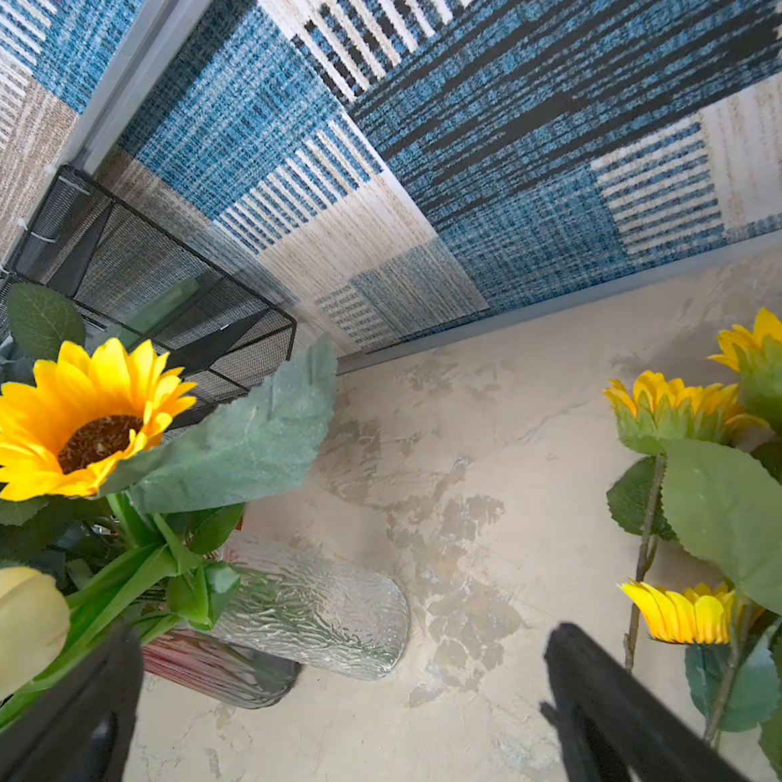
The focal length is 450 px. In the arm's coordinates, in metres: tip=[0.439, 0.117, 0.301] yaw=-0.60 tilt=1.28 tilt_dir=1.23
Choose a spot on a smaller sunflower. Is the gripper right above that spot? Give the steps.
Smaller sunflower: at (99, 407)
Where the gripper would land: (677, 767)
Gap right in the picture ≈ -0.091 m
Gap up in the picture ≈ 0.087 m
Picture right, in the arm's axes = (cos(yaw), sin(yaw)) = (cos(-0.60), sin(-0.60)) = (0.825, -0.565)
Picture up, in the arm's axes = (-sin(yaw), cos(yaw)) = (0.565, 0.825)
Move = gap right · picture right + gap up · picture up = -0.091 · (0.825, -0.565) + 0.087 · (0.565, 0.825) = (-0.026, 0.123) m
New position = tip + move = (0.439, 0.117) + (-0.026, 0.123) = (0.413, 0.240) m
Length of the move = √((-0.026)² + 0.123²) = 0.126 m
Lined up (within 0.02 m)? 0.126 ≥ 0.02, so no
